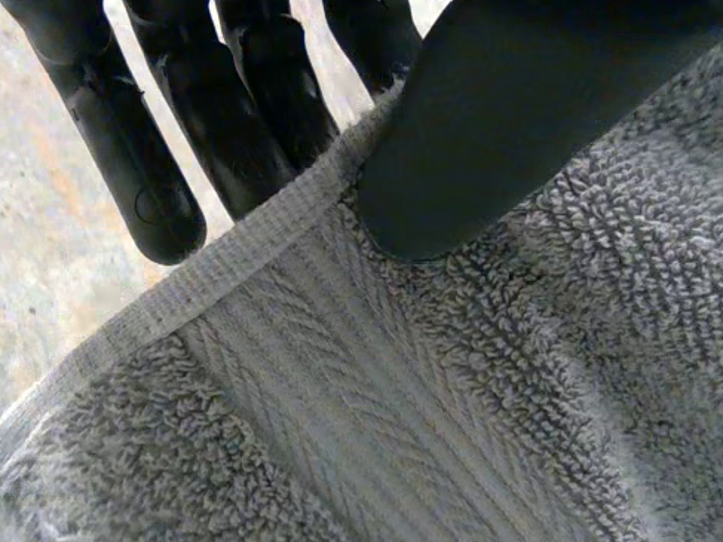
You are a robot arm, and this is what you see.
[INFO] the spot at x=64, y=282 distance to camera: 681 millimetres
[INFO] the spot at x=30, y=101 depth: 663 millimetres
[INFO] depth to the spot at x=55, y=213: 675 millimetres
[INFO] the spot at x=20, y=97 distance to camera: 660 millimetres
[INFO] the spot at x=20, y=97 / the spot at x=150, y=281 distance: 266 millimetres
